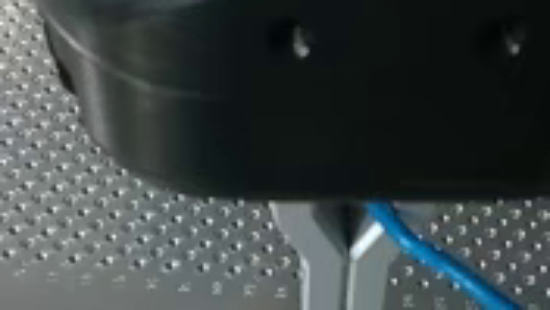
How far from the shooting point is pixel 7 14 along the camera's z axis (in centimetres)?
76.2

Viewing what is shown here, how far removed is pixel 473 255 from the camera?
0.619 m

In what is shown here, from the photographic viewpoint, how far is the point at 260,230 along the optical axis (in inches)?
24.26

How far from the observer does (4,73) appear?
709 millimetres

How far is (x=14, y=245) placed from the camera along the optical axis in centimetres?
58.6

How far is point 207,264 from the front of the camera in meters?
0.590

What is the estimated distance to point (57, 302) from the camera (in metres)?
0.556

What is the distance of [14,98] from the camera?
689 millimetres
